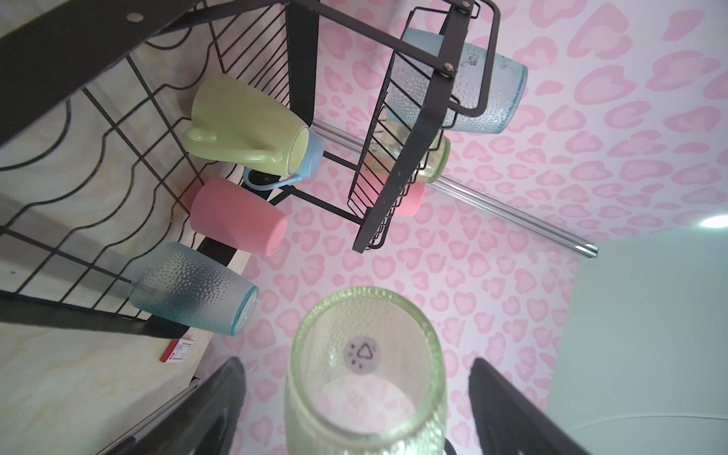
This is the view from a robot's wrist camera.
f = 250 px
The rack at 303,58 is to the right of the end effector, true? Answer yes or no.

No.

Relative to the claw's center line in the wrist camera, how far up or down is the rack at 303,58 in inches? Leave out the unit. Use signs: + is up.

5.1

Is the rack at 303,58 beyond where the jaws end up after a 28 in advance along their pointing direction? Answer yes or no.

No.

